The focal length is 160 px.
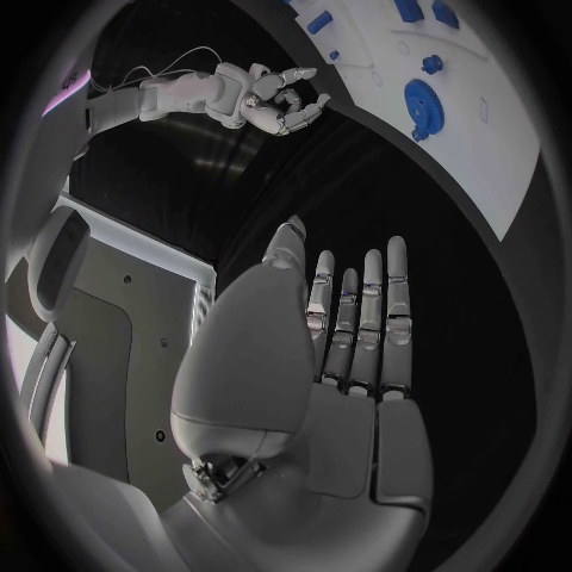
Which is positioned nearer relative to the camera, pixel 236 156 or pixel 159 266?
pixel 236 156

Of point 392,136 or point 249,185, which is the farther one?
point 249,185

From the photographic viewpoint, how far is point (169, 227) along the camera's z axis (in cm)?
131.0

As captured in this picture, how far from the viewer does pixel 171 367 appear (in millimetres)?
1191

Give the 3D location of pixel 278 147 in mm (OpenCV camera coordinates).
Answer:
(-70, -791, 976)

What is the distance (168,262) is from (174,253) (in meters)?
0.11

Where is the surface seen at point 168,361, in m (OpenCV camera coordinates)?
(-1.135, 0.582, 1.192)

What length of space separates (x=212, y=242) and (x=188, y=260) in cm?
31.9

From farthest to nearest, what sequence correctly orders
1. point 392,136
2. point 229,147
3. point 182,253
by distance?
point 182,253
point 229,147
point 392,136

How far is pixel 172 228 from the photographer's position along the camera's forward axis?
52.16 inches

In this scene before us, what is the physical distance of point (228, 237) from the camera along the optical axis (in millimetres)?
1522

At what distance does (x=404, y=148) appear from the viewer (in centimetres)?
21.4

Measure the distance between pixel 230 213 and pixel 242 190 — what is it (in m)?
0.23

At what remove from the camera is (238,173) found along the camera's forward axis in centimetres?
109.0

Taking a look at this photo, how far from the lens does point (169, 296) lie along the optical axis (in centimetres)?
133.5

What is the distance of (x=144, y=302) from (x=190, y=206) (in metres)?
0.87

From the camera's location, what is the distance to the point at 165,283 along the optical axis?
52.49 inches
